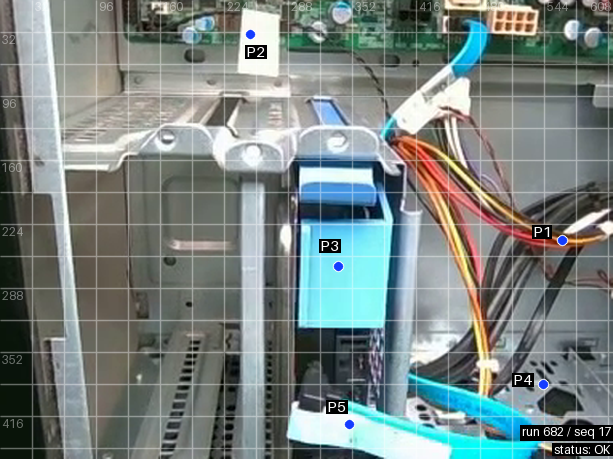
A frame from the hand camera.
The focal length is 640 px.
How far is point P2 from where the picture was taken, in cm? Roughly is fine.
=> 22 cm
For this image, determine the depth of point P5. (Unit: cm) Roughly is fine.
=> 14 cm
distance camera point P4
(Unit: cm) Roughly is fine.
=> 30 cm
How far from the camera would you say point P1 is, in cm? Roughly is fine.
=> 24 cm
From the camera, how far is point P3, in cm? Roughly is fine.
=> 15 cm
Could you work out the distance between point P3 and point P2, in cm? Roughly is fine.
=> 11 cm
